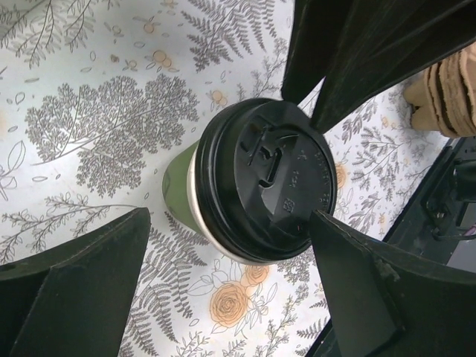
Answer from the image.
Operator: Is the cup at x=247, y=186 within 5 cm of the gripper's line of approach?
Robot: Yep.
